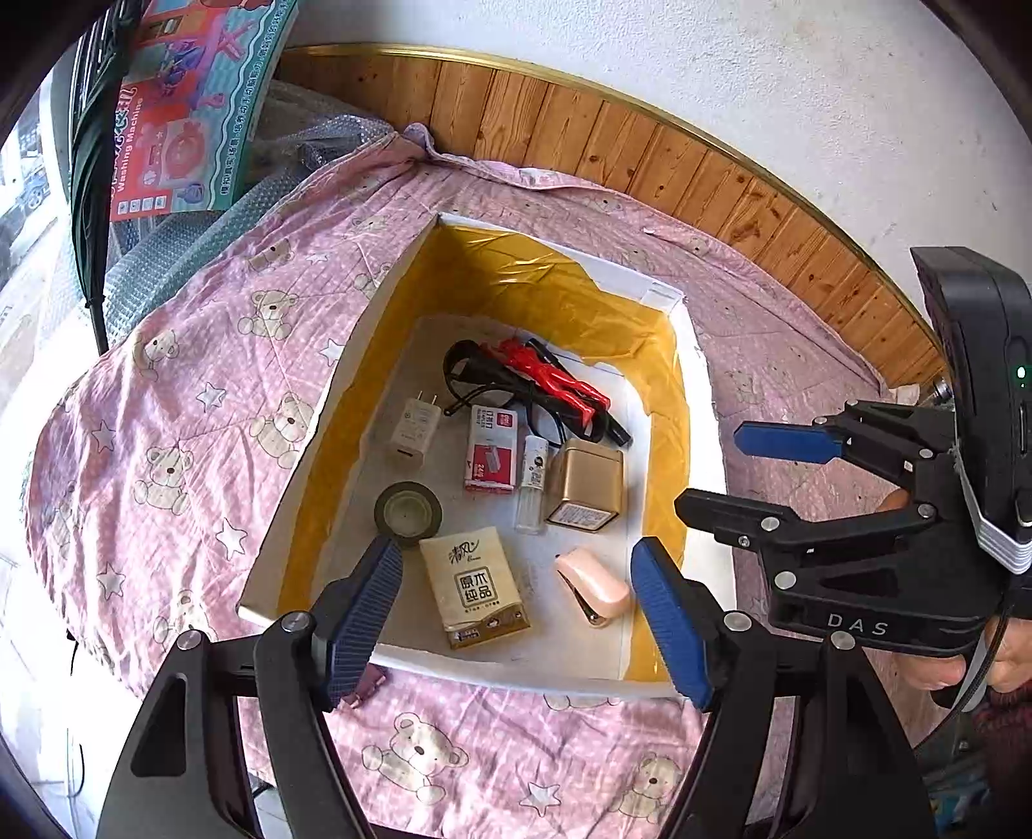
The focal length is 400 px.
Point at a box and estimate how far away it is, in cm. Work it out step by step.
Position in the image: (492, 426)
Endpoints: (467, 447), (516, 451)
Size in the image = √((516 − 467)² + (451 − 447)²) = 49 px
Physical size ≈ 3.8 cm
Distance = focal length × physical size ÷ size in the image = 400 × 3.8 ÷ 49 = 31.0 cm
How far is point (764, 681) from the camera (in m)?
0.053
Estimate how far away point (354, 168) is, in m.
0.444
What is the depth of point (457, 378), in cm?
32.5
